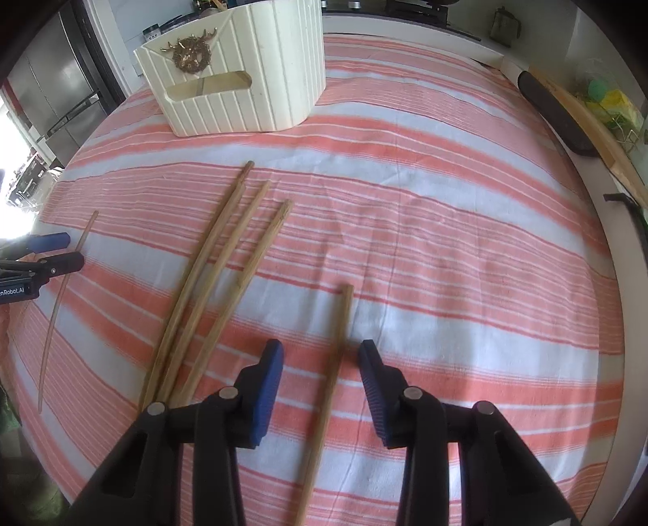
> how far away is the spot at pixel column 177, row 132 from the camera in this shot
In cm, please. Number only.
20.0
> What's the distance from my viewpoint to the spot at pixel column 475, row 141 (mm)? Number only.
179
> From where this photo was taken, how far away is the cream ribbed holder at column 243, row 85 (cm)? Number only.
14.9
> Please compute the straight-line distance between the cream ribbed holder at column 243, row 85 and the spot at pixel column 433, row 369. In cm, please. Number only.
24.1
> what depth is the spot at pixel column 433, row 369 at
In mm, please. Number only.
115
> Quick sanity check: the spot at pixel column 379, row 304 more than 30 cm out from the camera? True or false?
False
